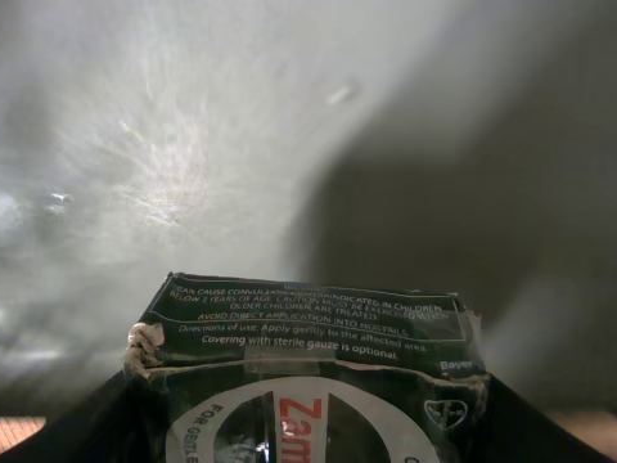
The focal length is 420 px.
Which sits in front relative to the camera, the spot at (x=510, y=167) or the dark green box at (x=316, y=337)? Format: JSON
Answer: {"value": "dark green box at (x=316, y=337)"}
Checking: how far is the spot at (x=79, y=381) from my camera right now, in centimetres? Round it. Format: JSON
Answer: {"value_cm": 17}
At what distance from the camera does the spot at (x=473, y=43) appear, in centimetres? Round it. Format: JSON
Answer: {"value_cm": 12}
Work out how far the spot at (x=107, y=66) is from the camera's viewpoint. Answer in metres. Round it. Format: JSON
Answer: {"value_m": 0.12}
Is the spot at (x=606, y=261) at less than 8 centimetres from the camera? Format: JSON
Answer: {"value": false}
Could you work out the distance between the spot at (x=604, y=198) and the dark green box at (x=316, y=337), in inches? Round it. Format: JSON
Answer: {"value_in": 5}
